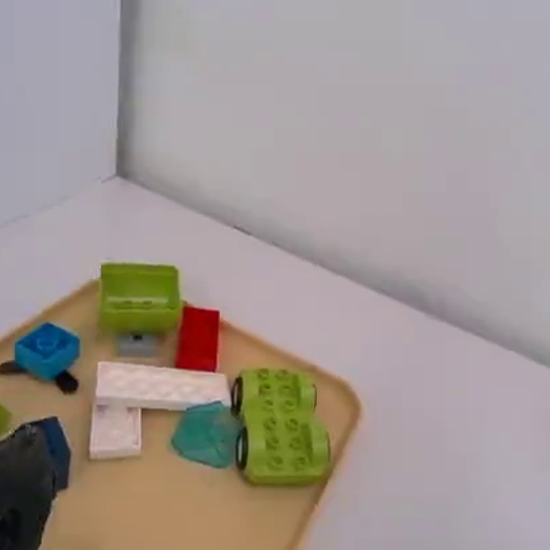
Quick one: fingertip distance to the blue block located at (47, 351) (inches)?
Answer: About 13.4 inches
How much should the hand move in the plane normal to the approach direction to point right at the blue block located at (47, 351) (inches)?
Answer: Left: 7.4 inches, down: 5.9 inches
